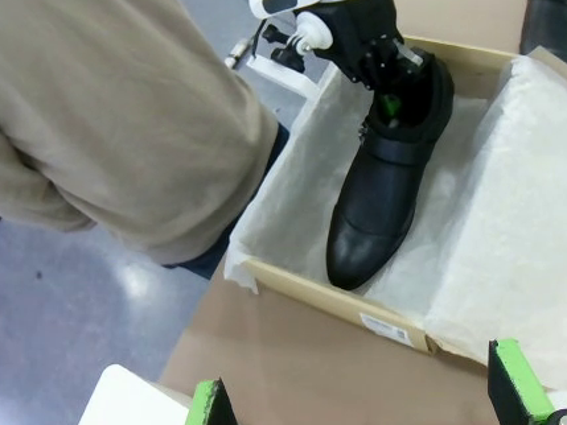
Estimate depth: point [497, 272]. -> Roughly 41.0 cm.
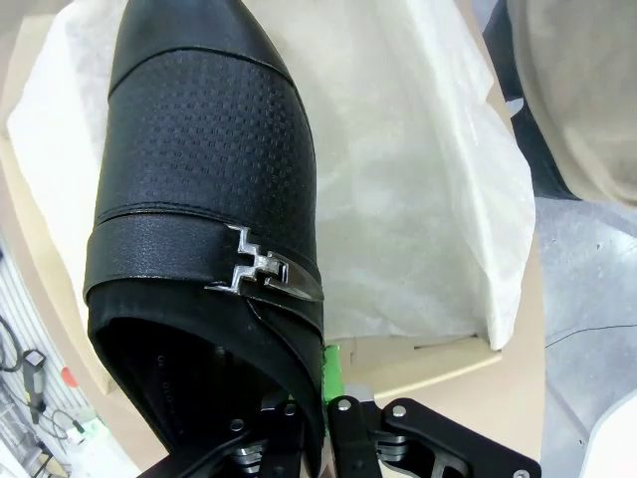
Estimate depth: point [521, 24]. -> Roughly 31.7 cm.
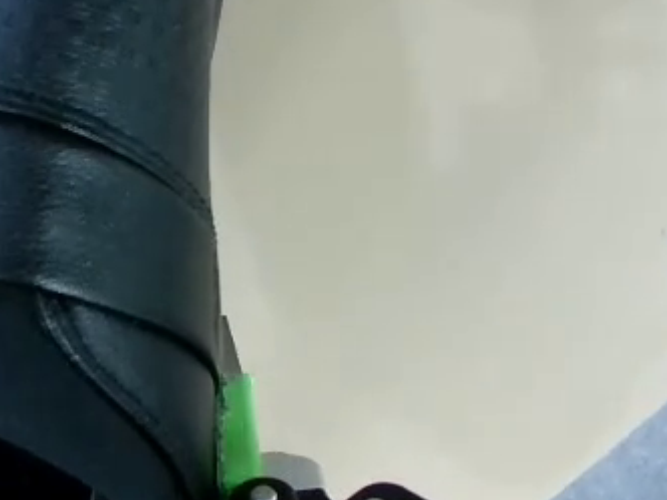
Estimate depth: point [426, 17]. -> Roughly 31.0 cm.
